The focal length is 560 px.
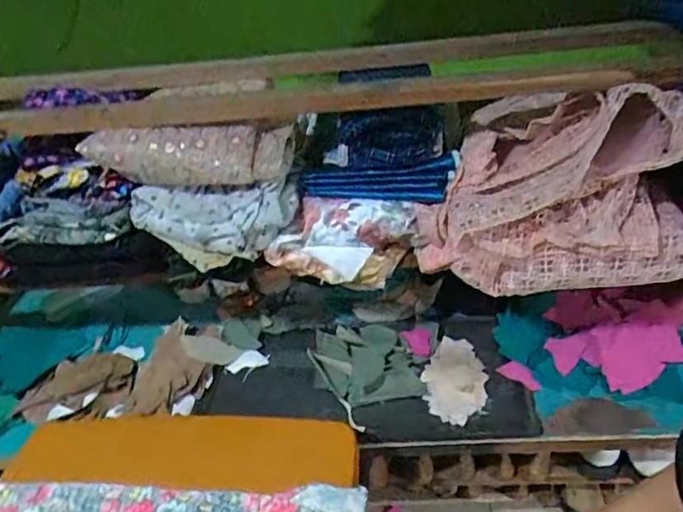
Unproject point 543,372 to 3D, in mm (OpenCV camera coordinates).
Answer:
(321, 185, 882)

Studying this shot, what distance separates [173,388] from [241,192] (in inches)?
15.93

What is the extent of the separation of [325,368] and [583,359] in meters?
0.411

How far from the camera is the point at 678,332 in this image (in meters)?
0.875

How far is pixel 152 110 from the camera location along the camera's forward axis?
687 mm

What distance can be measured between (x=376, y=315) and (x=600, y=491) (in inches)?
21.74

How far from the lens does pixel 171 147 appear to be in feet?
2.201

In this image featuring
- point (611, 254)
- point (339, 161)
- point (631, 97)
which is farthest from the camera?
point (339, 161)

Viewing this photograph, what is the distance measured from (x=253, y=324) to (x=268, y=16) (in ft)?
1.974

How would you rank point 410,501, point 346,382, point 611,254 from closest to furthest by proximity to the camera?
point 611,254
point 346,382
point 410,501

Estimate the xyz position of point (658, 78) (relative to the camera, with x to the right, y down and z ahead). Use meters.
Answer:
(0.345, -0.193, 0.597)

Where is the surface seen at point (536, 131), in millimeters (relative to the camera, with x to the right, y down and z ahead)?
(237, -151, 674)

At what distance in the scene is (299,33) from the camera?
107.2 cm

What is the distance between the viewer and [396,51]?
28.04 inches

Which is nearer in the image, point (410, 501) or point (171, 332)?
point (171, 332)

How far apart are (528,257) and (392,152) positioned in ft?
0.687

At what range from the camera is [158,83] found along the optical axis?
82.0cm

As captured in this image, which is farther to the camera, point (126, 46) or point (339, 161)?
point (126, 46)

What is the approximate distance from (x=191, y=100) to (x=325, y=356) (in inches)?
17.51

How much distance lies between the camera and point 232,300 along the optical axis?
3.679ft

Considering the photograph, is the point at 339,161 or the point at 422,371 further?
the point at 422,371

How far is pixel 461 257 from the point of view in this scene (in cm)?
66.5

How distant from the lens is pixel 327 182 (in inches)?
28.42
